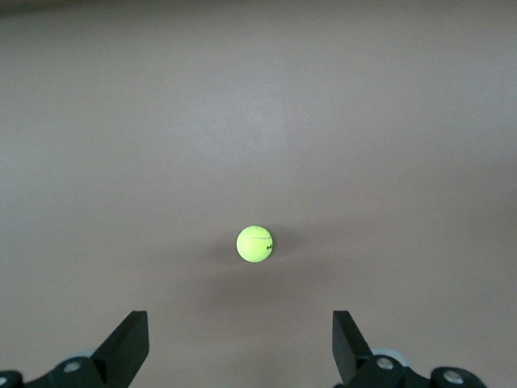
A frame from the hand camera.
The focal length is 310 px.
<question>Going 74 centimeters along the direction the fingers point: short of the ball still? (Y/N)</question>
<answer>N.</answer>
